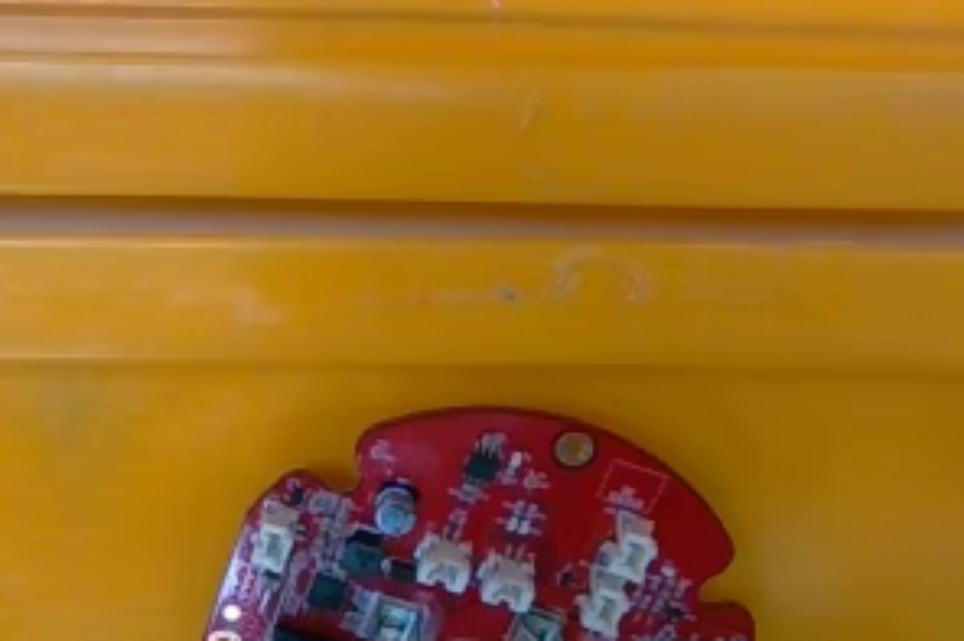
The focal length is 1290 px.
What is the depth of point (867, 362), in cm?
14.9
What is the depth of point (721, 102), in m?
0.139
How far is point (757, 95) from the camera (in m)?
0.139
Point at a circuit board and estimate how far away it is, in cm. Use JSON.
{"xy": [581, 567], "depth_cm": 21.2}
